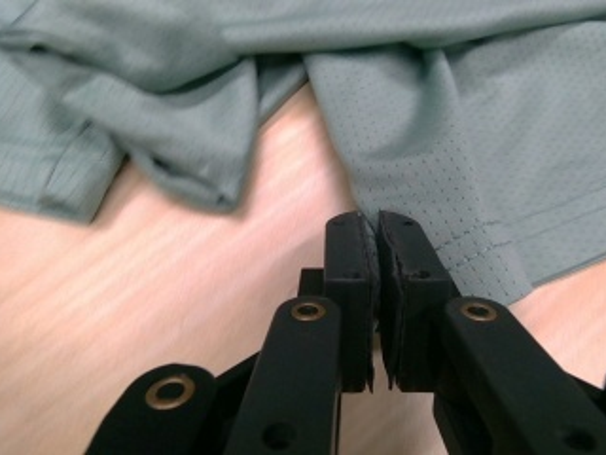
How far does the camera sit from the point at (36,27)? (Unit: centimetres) 9.6cm
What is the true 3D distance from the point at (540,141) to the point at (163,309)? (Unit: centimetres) 12.0cm
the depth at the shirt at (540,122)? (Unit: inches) 4.9in
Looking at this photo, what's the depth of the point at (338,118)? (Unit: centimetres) 11.6cm
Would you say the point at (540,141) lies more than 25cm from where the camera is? no
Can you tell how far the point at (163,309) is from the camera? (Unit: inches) 4.4in
